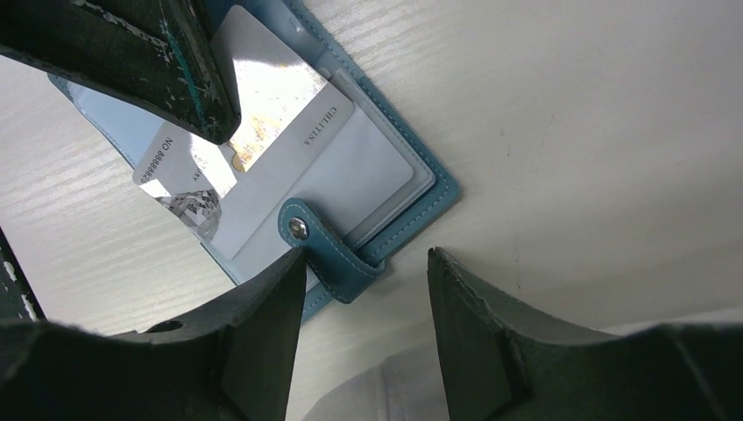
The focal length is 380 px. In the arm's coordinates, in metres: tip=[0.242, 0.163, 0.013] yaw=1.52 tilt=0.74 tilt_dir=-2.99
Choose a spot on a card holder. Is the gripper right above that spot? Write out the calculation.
Card holder: at (349, 253)
Spot straight below the gripper: (365, 254)
Gap right in the picture ≈ -0.005 m
Gap up in the picture ≈ 0.001 m
Picture right, in the arm's axes = (cos(yaw), sin(yaw)) = (cos(1.52), sin(1.52)) = (0.051, 0.999)
Picture up, in the arm's axes = (-sin(yaw), cos(yaw)) = (-0.999, 0.051)
Move = gap right × picture right + gap up × picture up = -0.005 × (0.051, 0.999) + 0.001 × (-0.999, 0.051) = (-0.001, -0.005) m
Target = tip + move = (0.242, 0.163) + (-0.001, -0.005) = (0.241, 0.158) m
Length of the move = √((-0.001)² + (-0.005)²) = 0.005 m
Lined up (within 0.02 m)? 0.005 < 0.02, so yes
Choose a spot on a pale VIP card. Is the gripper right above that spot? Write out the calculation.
Pale VIP card: at (220, 184)
Spot straight below the gripper: (365, 254)
Gap right in the picture ≈ -0.060 m
Gap up in the picture ≈ 0.026 m
Picture right, in the arm's axes = (cos(yaw), sin(yaw)) = (cos(1.52), sin(1.52)) = (0.051, 0.999)
Picture up, in the arm's axes = (-sin(yaw), cos(yaw)) = (-0.999, 0.051)
Move = gap right × picture right + gap up × picture up = -0.060 × (0.051, 0.999) + 0.026 × (-0.999, 0.051) = (-0.029, -0.059) m
Target = tip + move = (0.242, 0.163) + (-0.029, -0.059) = (0.213, 0.104) m
Length of the move = √((-0.029)² + (-0.059)²) = 0.066 m
Lined up (within 0.02 m)? 0.066 ≥ 0.02, so no
